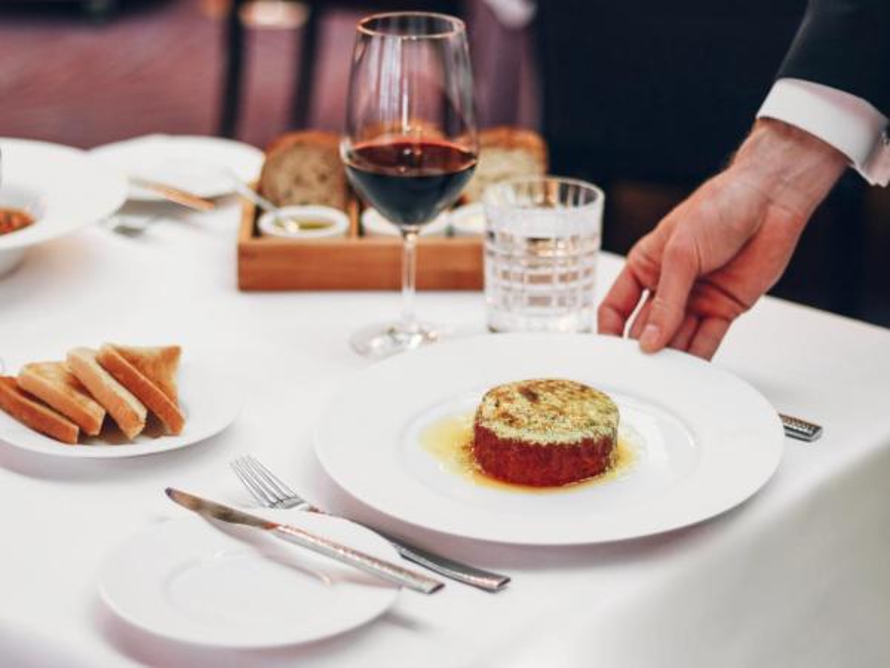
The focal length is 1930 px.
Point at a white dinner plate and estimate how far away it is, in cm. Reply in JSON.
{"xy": [659, 432], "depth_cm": 128.1}
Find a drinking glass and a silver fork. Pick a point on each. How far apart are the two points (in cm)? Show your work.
Drinking glass: pixel (408, 140), depth ≈ 141.8 cm
Silver fork: pixel (411, 552), depth ≈ 113.8 cm
Offset across the image ≈ 27.2 cm
Depth offset = 141.8 − 113.8 = 28.0 cm
Total distance = √(offset across the image² + depth offset²) = √(27.2² + 28.0²) = 39.0 cm
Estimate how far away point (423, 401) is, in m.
1.317
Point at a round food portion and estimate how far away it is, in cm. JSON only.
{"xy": [545, 432], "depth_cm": 119.9}
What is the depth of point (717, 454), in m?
1.226
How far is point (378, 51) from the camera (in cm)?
137.5
